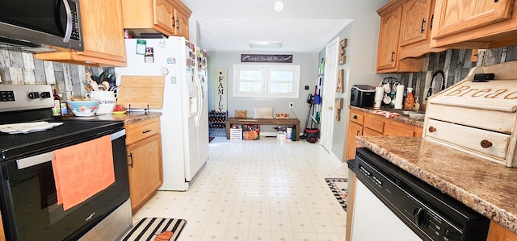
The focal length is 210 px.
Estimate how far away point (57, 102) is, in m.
1.722
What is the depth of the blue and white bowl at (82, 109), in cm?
177.4
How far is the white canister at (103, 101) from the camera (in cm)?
197.9
